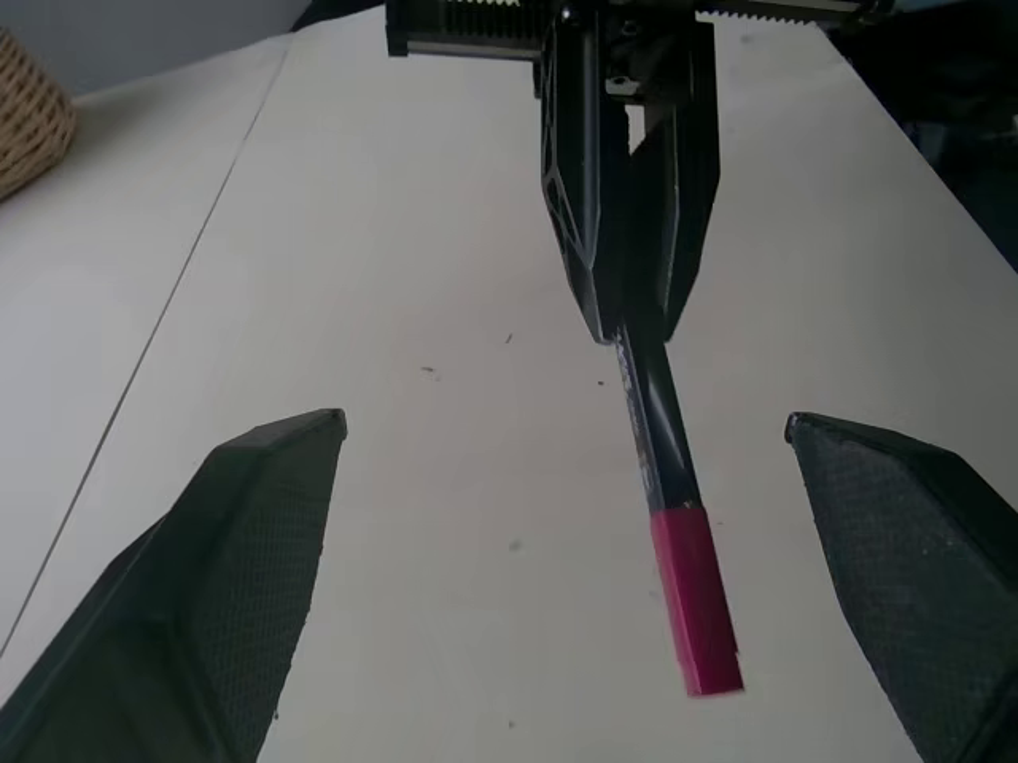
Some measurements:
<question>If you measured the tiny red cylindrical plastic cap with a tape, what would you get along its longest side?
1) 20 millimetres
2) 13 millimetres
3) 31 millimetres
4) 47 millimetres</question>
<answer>3</answer>
